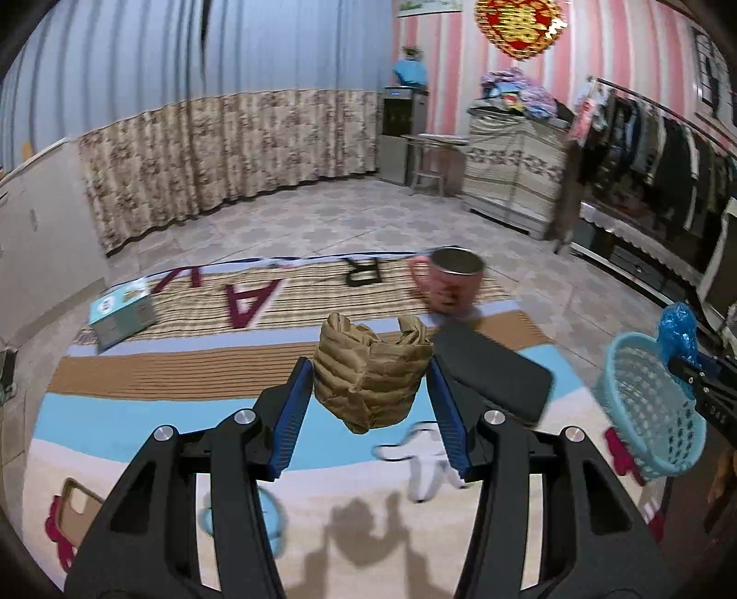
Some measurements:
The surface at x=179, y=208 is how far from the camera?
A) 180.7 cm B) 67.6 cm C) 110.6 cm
A)
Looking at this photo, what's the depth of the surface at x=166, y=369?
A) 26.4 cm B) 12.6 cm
A)
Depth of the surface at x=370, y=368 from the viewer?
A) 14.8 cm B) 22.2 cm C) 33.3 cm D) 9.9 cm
D)
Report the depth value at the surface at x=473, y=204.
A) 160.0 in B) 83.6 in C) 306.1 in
B)
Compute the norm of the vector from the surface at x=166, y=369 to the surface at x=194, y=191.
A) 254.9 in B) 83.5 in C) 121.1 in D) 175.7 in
B)
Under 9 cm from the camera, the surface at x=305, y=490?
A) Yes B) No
B)
